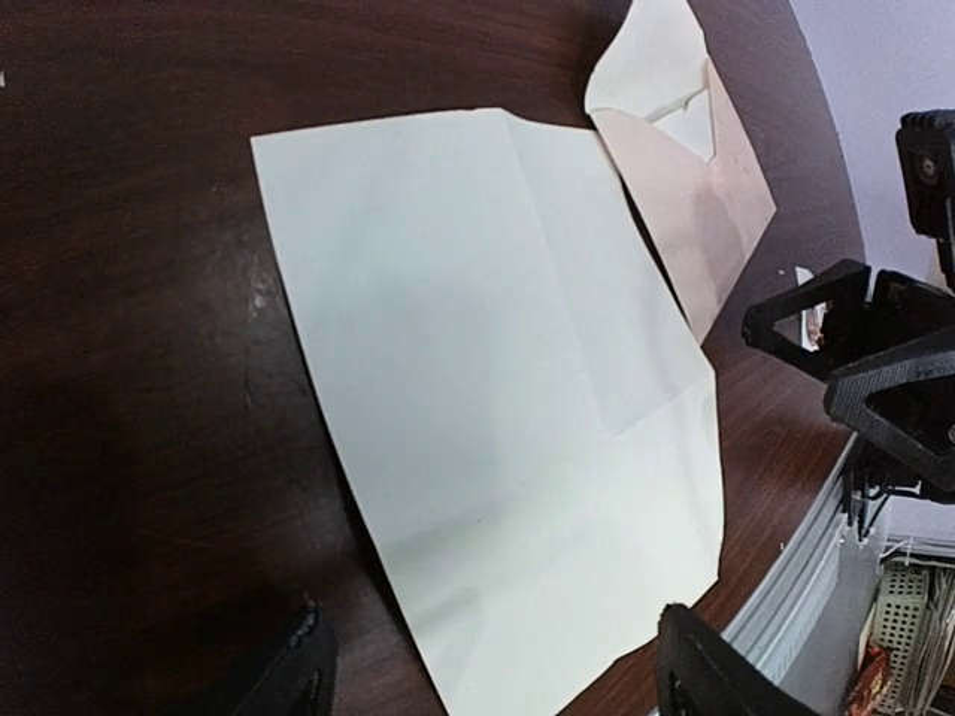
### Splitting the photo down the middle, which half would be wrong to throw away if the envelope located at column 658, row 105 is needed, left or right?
right

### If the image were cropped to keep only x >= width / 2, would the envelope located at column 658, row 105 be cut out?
no

